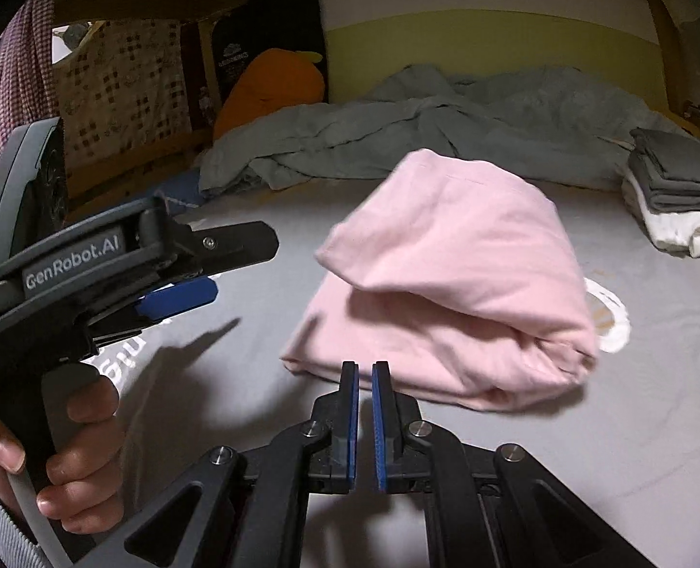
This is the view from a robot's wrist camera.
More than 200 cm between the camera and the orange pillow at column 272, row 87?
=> no
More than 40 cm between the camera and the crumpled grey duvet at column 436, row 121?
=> yes
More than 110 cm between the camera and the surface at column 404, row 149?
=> no
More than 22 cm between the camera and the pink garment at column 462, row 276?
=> no
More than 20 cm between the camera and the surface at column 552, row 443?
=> no
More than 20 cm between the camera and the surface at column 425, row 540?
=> no
